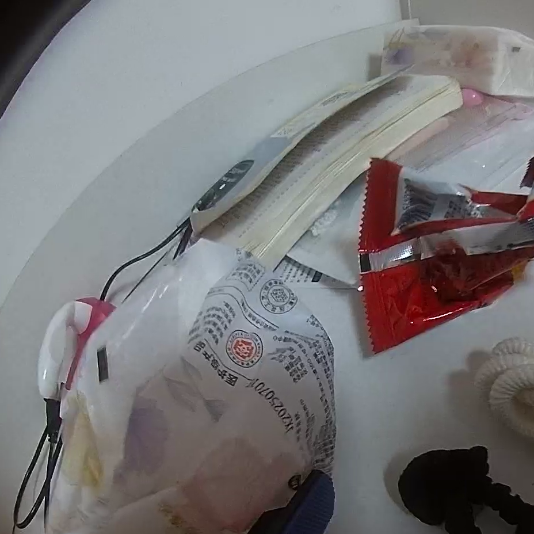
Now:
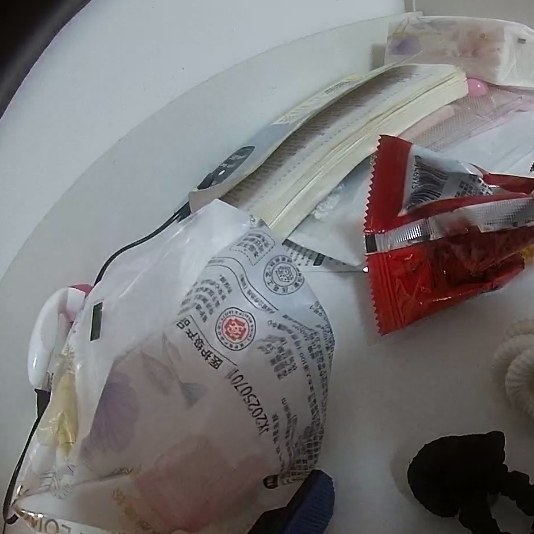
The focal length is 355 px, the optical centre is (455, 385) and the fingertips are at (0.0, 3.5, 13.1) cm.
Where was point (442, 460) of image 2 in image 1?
[430, 472]
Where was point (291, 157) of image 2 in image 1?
[289, 174]
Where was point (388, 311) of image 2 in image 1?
[381, 329]
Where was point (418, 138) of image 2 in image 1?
[413, 151]
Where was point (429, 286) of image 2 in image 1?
[420, 305]
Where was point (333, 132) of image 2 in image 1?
[329, 148]
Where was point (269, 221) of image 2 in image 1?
[265, 241]
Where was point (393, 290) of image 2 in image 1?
[386, 308]
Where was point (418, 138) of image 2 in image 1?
[413, 152]
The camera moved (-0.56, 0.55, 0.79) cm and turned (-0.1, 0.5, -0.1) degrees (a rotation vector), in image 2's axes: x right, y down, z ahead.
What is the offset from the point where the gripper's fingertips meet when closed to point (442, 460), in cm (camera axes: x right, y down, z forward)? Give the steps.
Same point in image 1: (430, 472)
Lens distortion: too large to triangulate
Estimated depth ≈ 10.7 cm
Right of the camera = (x − centre x) × depth / focal length = (442 − 455) × 10.7 / 355 = -0.4 cm
Down from the camera = (y − centre y) × depth / focal length = (460 − 385) × 10.7 / 355 = 2.3 cm
From the fingertips = (right, down, depth) − fingertips = (-0.4, 2.3, 10.7) − (0.0, 3.5, 13.1) = (-0.4, -1.2, -2.4) cm
Between the fingers? maybe
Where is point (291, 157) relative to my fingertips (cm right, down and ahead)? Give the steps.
Same point in image 1: (289, 174)
Lens distortion: too large to triangulate
Estimated depth ≈ 15.3 cm
Right of the camera ≈ -9.2 cm
Down from the camera ≈ -12.9 cm
From the fingertips = (right, down, depth) − fingertips = (-9.2, -12.9, 15.3) − (0.0, 3.5, 13.1) = (-9.2, -16.4, 2.2) cm
Between the fingers? no
